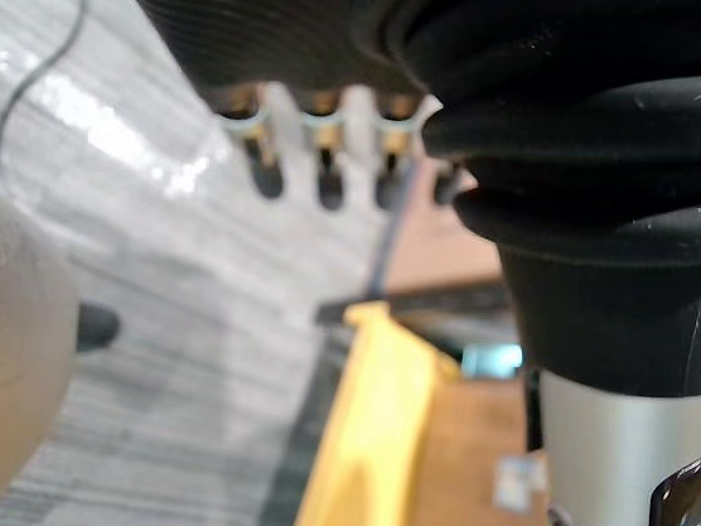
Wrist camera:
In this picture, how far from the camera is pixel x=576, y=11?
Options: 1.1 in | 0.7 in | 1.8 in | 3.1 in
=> 1.8 in
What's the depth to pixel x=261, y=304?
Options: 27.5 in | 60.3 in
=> 27.5 in
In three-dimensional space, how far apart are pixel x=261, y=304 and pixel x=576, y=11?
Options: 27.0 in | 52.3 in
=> 27.0 in
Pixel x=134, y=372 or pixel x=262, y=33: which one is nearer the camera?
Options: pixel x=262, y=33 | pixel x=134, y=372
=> pixel x=262, y=33
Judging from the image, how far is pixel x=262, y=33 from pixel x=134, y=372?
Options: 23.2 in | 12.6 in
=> 23.2 in
